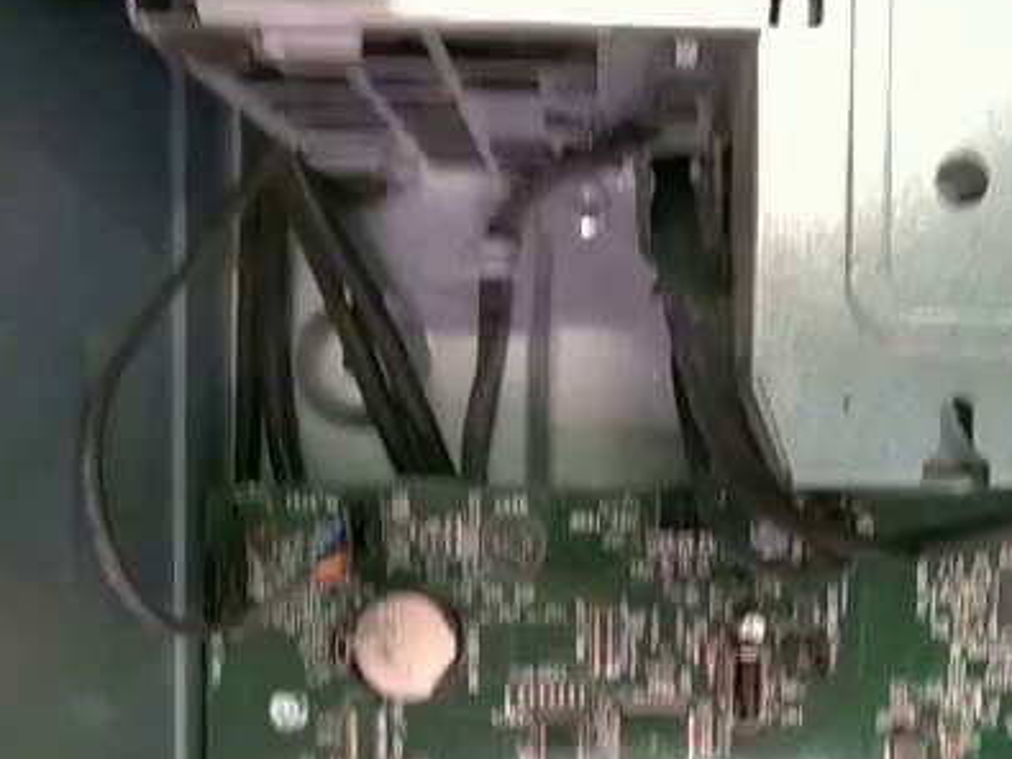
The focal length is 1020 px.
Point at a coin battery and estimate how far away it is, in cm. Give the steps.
Pixel: (408, 644)
Edges: (373, 688), (433, 598)
Size in the image = sqrt((433 - 373)**2 + (688 - 598)**2) = 108 px
Actual size ~ 2.1 cm
Distance from the camera = focal length * actual size / size in the image = 1020 * 2.1 / 108 = 19.8 cm
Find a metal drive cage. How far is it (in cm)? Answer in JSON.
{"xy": [954, 211], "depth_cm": 11.8}
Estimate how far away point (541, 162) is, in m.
0.192
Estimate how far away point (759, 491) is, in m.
0.138
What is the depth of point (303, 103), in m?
0.155
